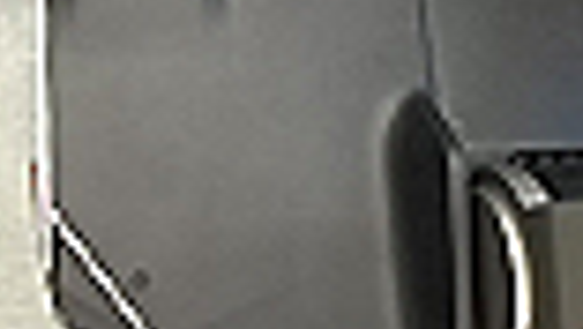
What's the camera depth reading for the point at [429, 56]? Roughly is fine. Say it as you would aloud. four hundred sixty-three millimetres
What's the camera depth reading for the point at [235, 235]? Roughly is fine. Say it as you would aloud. three hundred ninety-nine millimetres
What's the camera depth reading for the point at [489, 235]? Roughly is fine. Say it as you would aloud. three hundred sixty-one millimetres
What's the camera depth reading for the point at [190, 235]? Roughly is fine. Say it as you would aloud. three hundred ninety-eight millimetres
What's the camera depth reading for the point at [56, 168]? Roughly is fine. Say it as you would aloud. three hundred ninety-nine millimetres
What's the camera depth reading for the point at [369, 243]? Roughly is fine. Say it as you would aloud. four hundred millimetres
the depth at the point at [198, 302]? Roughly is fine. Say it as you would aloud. three hundred ninety-two millimetres
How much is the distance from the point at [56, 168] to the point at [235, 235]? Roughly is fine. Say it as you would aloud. one hundred three millimetres
